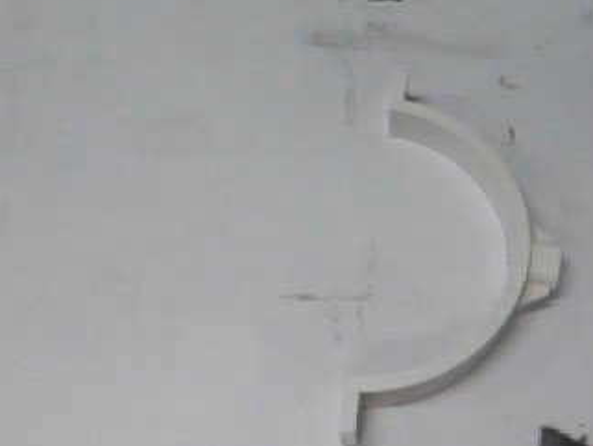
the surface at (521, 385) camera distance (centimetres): 33
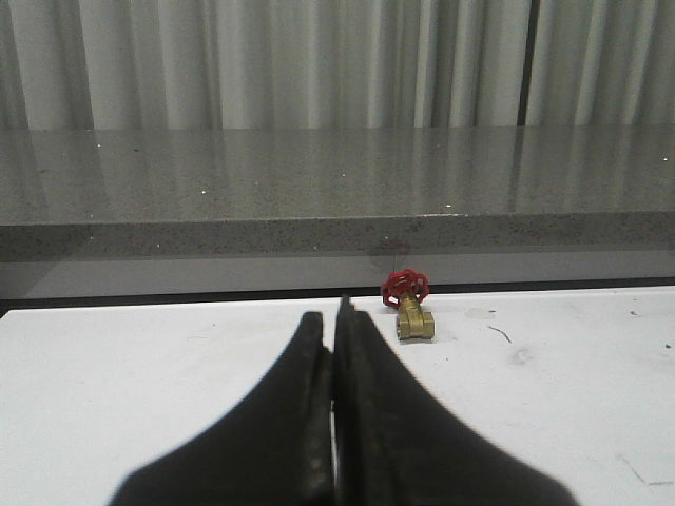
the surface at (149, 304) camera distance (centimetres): 58
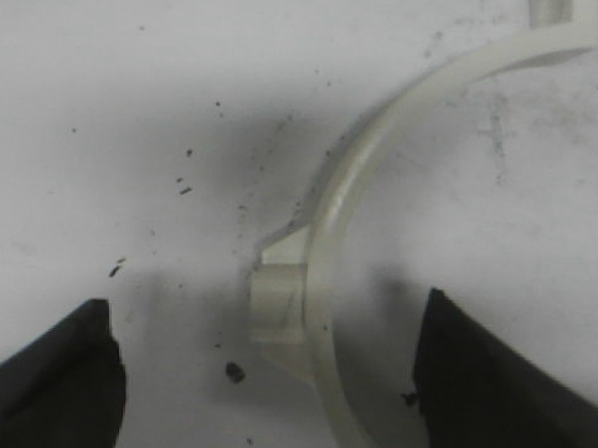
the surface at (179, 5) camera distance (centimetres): 14
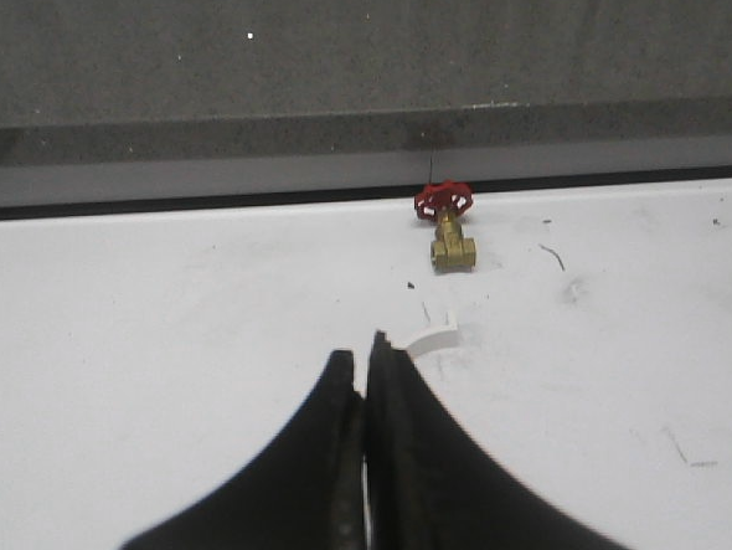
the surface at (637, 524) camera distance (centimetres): 35
